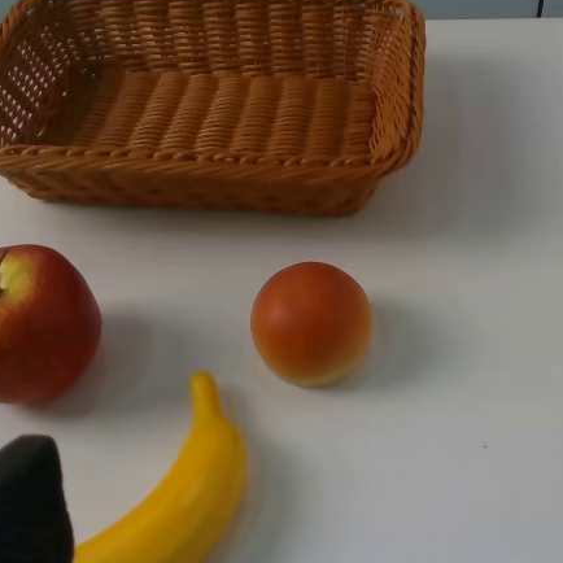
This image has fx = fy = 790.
The distance separating the round orange-red fruit from the fingertips is 28.3cm.
The horizontal and vertical correction to target the banana is 7.0cm left and 16.2cm down.
